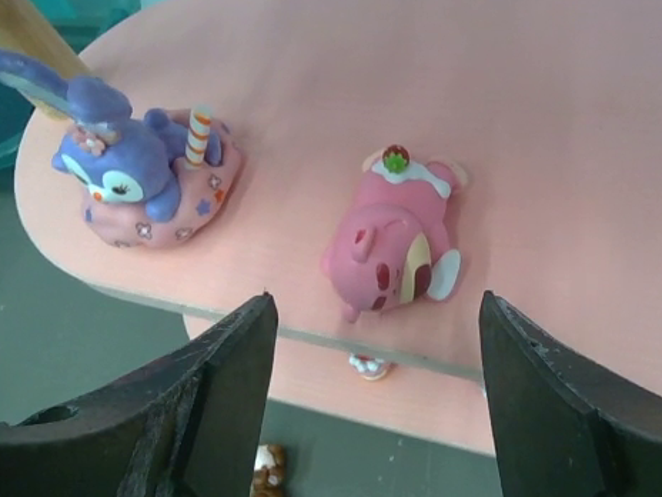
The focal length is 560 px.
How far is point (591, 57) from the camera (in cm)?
23.1
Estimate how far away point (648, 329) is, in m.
0.17
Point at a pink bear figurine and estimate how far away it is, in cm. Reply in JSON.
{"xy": [390, 256], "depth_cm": 16.6}
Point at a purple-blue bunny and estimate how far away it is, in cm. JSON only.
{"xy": [121, 156], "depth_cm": 17.8}
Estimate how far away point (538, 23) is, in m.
0.24
